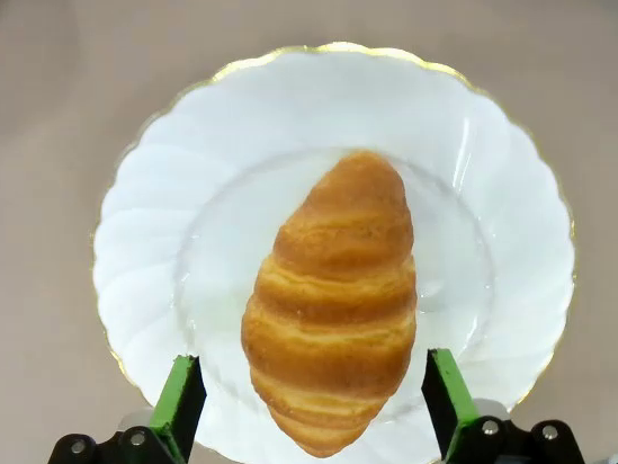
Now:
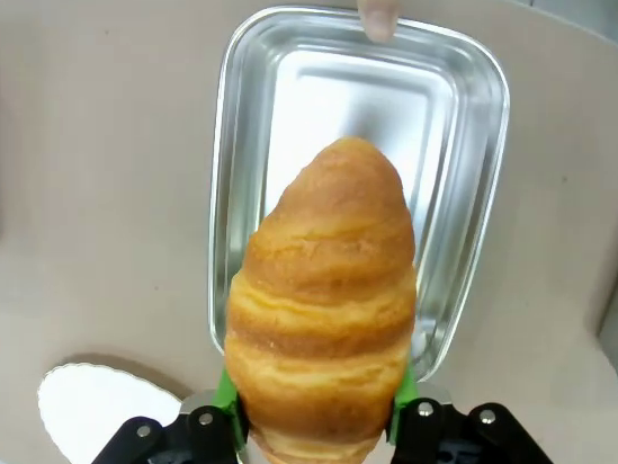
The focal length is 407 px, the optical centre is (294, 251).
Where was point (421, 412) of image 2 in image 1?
on the gripper
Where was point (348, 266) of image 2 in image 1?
moved
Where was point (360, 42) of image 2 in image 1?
out of view
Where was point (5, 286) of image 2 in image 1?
[7, 79]
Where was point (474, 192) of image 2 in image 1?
out of view
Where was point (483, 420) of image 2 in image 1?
on the gripper
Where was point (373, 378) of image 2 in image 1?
moved
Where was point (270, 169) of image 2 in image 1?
out of view
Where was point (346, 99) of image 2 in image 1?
out of view
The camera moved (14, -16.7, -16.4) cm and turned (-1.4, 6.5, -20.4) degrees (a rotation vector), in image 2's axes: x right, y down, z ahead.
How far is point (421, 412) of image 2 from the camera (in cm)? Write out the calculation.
Match in image 1: it moves with the camera, so can't triangulate
Depth ≈ 9.9 cm
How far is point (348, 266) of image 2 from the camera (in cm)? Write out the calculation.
Match in image 1: it moved, so can't triangulate
Depth ≈ 9.9 cm
